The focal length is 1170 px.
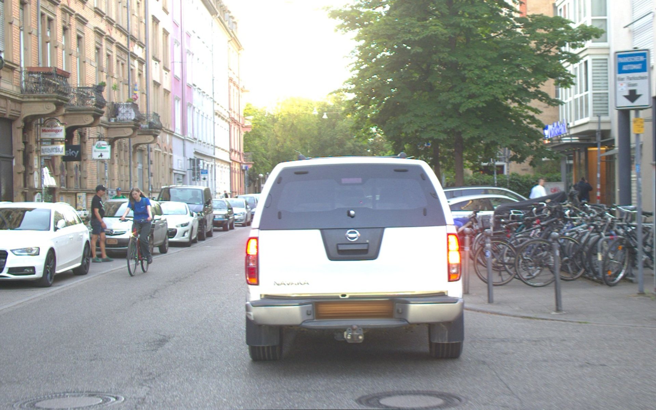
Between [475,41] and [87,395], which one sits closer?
[87,395]

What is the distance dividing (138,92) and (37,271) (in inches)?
1382

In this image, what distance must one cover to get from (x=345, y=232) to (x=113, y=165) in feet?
131

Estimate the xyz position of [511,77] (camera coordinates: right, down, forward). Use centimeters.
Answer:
(536, -354, 3382)

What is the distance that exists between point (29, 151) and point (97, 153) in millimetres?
9352

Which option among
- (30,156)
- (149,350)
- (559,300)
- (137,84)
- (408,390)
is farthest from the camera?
(137,84)

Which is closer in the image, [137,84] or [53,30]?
[53,30]

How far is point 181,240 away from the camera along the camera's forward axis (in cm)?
3622

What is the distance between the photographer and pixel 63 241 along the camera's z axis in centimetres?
2030

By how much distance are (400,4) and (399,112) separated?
3.39m

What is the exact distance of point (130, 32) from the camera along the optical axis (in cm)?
5211

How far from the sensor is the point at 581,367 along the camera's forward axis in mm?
10076

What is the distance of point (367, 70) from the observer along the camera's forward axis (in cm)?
3507

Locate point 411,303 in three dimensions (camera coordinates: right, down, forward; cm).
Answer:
(66, 79, 908)

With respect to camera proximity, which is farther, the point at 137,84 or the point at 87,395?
the point at 137,84

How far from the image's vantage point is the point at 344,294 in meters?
9.07

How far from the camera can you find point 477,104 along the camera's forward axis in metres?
33.5

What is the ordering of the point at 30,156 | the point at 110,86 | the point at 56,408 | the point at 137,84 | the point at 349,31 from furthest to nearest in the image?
the point at 137,84 > the point at 110,86 > the point at 349,31 > the point at 30,156 > the point at 56,408

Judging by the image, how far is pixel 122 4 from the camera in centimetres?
5040

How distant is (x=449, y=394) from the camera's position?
8679 mm

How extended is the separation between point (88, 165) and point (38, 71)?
686 cm

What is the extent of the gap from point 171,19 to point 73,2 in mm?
22055

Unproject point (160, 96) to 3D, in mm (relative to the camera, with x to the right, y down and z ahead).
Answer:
(-8385, -5269, 59393)
